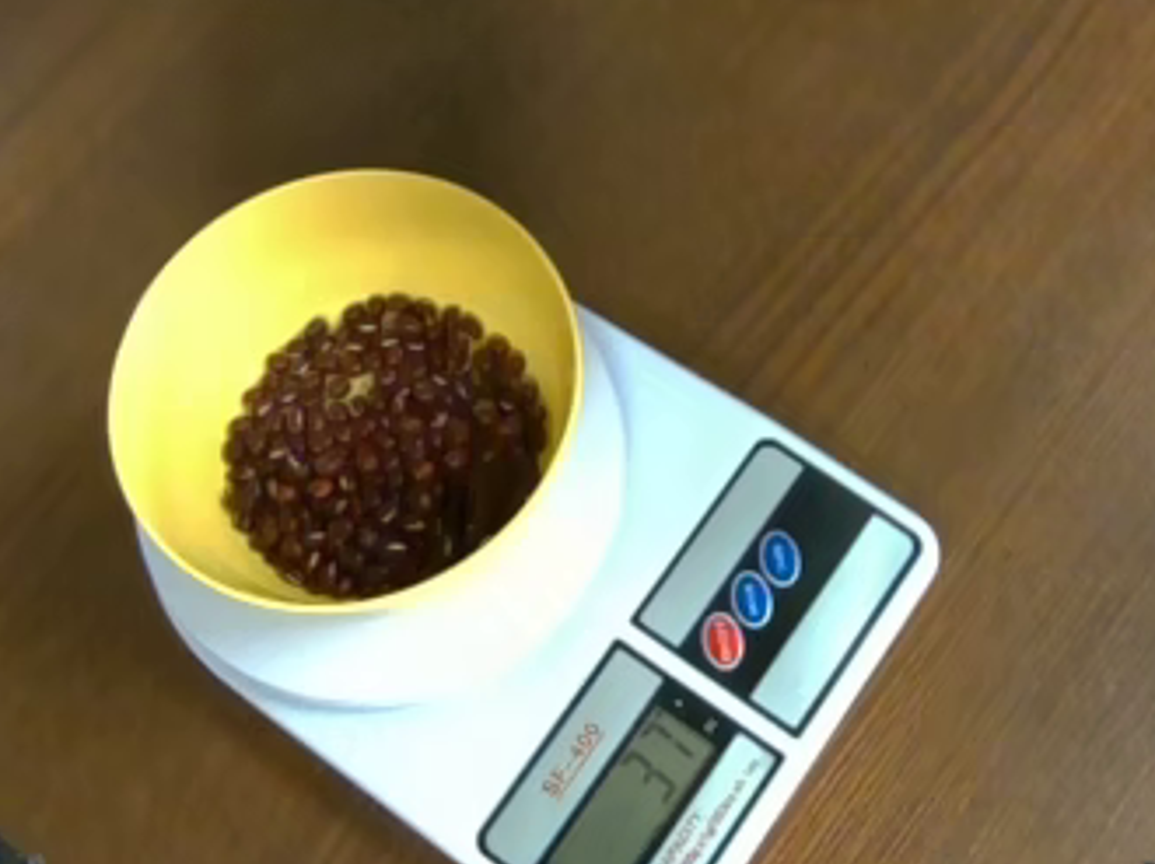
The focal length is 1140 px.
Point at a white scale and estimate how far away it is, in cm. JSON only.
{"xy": [579, 718], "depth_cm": 31.1}
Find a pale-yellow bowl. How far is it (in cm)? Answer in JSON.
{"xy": [348, 236], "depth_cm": 31.2}
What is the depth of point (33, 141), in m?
0.422
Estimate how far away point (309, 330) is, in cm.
32.9
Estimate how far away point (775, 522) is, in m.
0.326
